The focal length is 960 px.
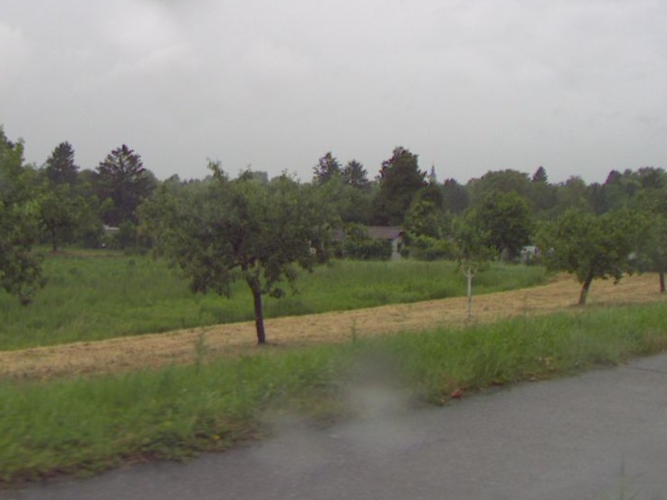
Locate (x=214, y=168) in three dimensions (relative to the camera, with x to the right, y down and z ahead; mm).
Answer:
(-2977, -1958, 23804)

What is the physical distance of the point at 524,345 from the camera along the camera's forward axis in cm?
923

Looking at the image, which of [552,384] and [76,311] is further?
[76,311]

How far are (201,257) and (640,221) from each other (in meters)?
25.3

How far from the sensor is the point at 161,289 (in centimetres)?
4598

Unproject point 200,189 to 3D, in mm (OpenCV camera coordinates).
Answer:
(-3467, -1521, 24921)

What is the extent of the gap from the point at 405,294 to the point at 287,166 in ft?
92.3

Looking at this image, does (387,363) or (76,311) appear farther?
(76,311)

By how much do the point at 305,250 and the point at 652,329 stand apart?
14.9m

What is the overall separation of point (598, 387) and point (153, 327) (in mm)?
30685

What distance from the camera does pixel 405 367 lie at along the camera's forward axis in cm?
765

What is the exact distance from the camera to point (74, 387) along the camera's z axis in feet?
59.2

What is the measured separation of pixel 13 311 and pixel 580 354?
32.5 metres

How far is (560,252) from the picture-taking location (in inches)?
1760

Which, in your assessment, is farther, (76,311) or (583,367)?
(76,311)

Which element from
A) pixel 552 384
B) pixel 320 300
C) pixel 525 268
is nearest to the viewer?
pixel 552 384

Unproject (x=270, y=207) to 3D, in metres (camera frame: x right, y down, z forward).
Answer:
(-1.65, -1.04, 24.87)

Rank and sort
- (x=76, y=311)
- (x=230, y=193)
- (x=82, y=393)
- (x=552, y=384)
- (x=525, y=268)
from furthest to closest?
(x=525, y=268) → (x=76, y=311) → (x=230, y=193) → (x=82, y=393) → (x=552, y=384)

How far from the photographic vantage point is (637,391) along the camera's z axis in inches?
328

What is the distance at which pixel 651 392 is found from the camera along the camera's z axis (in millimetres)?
8293

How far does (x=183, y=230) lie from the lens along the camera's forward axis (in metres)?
24.4

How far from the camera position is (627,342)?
10464 mm

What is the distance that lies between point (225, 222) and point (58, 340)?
1205cm
